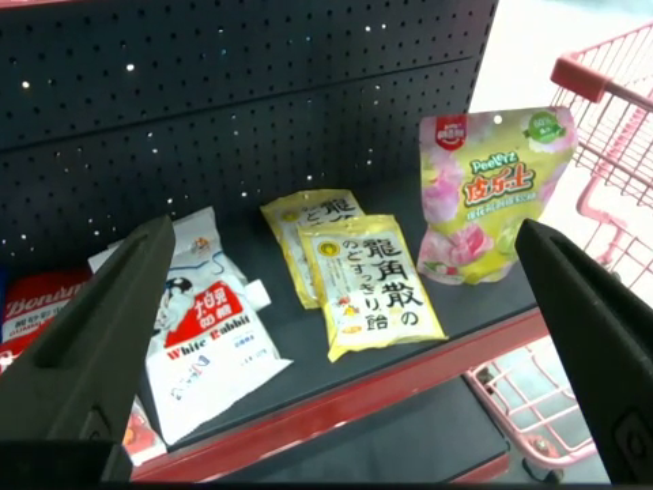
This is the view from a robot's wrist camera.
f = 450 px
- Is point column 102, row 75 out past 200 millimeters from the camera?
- yes
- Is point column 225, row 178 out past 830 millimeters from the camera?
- no
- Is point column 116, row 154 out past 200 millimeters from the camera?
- yes
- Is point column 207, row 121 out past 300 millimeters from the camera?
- yes
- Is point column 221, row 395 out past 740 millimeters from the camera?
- no
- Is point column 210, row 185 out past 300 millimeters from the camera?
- yes
